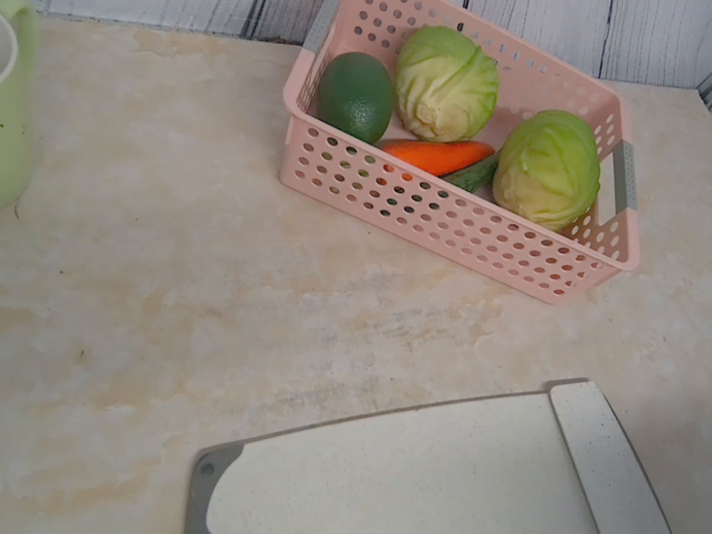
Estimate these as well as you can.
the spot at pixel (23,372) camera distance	0.30 metres
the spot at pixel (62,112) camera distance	0.38 metres
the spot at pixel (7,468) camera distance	0.27 metres
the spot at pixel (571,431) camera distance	0.40 metres
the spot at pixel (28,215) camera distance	0.34 metres
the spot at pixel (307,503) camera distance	0.32 metres
